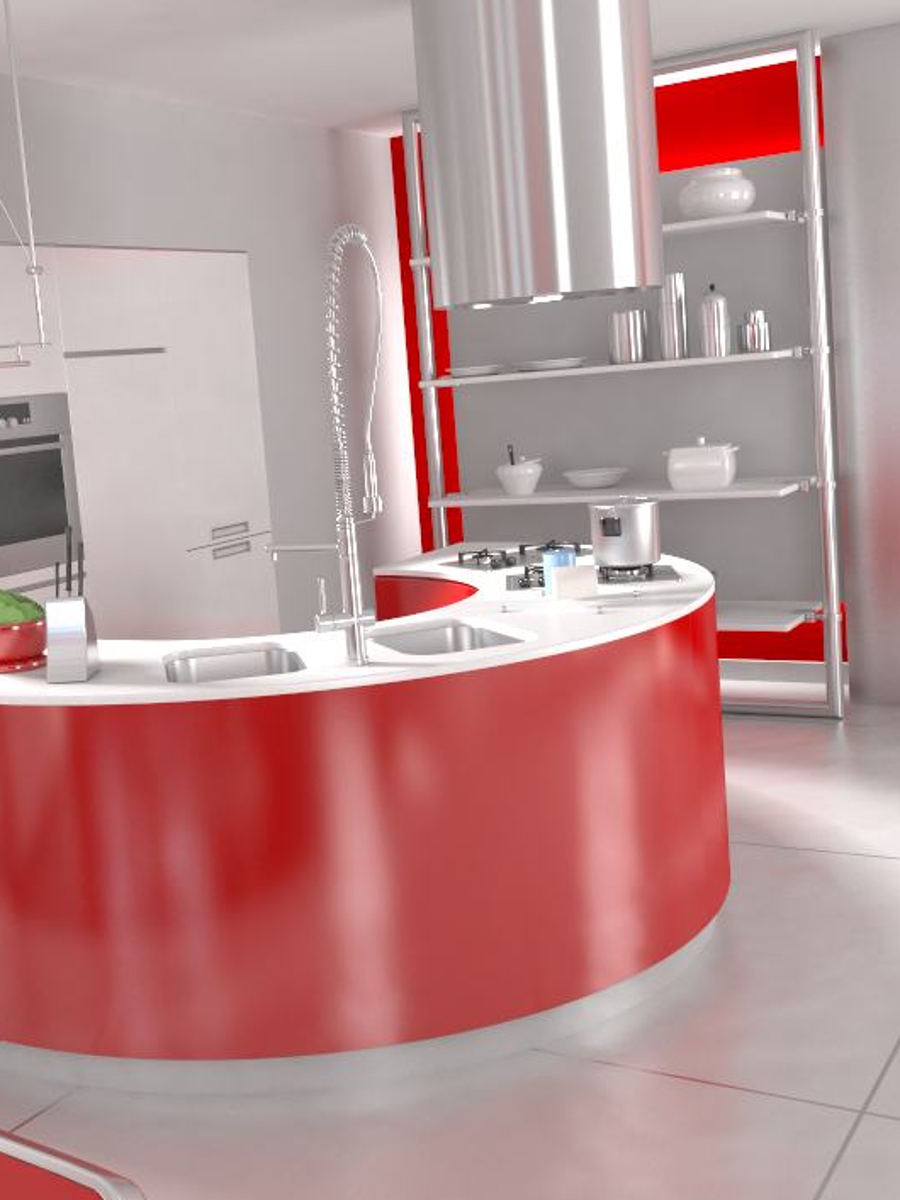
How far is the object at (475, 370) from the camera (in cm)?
638.1
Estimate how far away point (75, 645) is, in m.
3.274
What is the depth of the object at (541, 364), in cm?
644.1
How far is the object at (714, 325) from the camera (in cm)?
574.4
